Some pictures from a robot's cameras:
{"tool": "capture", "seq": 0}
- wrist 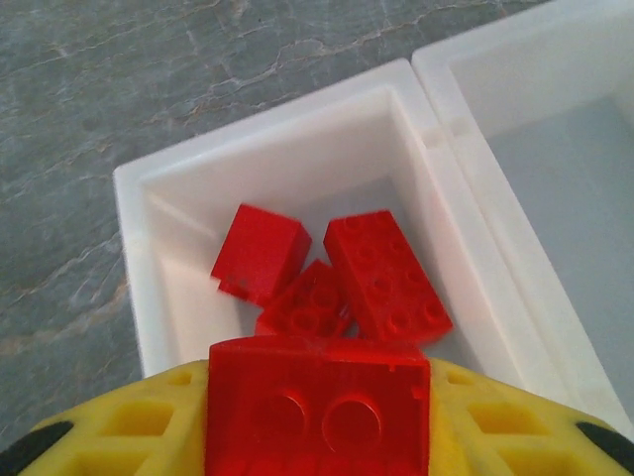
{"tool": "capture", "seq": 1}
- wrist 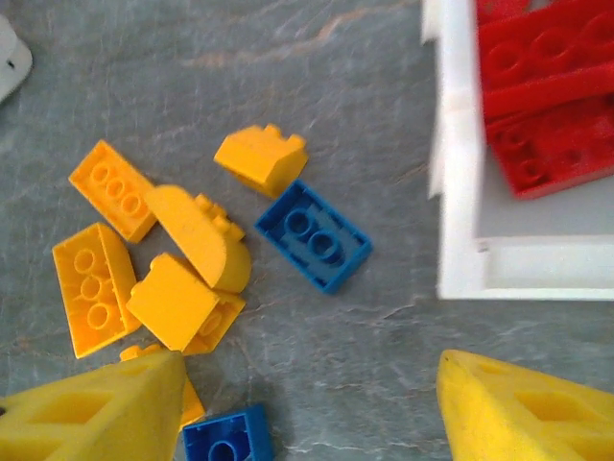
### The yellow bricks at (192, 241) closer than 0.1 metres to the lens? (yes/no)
No

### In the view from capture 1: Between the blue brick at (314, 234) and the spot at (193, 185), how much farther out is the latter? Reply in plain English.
The depth of the spot at (193, 185) minus the depth of the blue brick at (314, 234) comes out to 0.048 metres.

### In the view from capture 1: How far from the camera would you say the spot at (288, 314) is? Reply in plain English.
The spot at (288, 314) sits 0.190 metres from the camera.

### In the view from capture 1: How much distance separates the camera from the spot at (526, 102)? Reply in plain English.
From the look of it, the spot at (526, 102) is 0.146 metres from the camera.

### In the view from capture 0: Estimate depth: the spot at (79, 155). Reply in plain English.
The spot at (79, 155) appears at a camera distance of 0.254 metres.

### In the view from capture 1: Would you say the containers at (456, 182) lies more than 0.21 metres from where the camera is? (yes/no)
No

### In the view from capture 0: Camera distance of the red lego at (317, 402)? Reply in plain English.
Along the camera's viewing axis, the red lego at (317, 402) is 0.074 metres out.

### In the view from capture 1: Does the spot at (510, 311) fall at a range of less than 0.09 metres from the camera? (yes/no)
No

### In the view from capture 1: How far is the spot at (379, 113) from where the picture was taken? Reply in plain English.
From the look of it, the spot at (379, 113) is 0.205 metres from the camera.

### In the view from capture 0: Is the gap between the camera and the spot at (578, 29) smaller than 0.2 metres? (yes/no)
Yes

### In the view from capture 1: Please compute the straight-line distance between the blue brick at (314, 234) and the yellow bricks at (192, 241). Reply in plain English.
Straight-line distance, the blue brick at (314, 234) to the yellow bricks at (192, 241): 0.058 metres.

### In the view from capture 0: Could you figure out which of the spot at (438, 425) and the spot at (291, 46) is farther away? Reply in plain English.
In terms of distance to the camera, between the spot at (438, 425) and the spot at (291, 46) the larger belongs to the spot at (291, 46).

